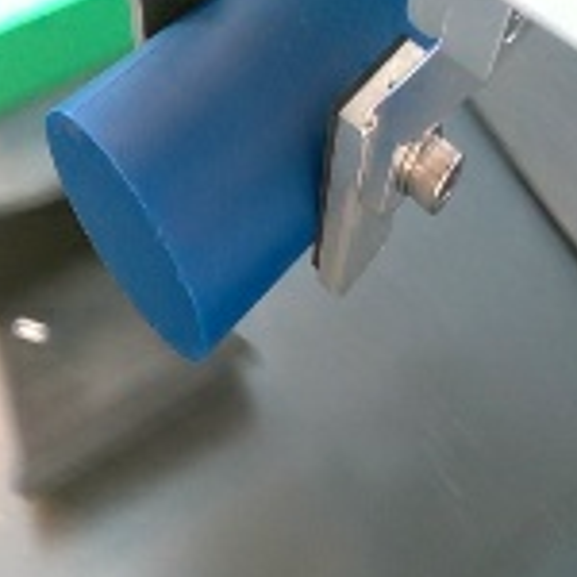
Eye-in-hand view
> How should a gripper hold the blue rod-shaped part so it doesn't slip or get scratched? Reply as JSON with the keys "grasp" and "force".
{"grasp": "opposite sides of the body", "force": "firm but moderate"}
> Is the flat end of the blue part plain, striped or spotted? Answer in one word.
Plain
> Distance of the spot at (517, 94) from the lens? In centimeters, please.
40.0
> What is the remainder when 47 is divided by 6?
The remainder is 5, because 6 times 7 is 42.
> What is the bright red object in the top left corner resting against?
That object is green, not red.
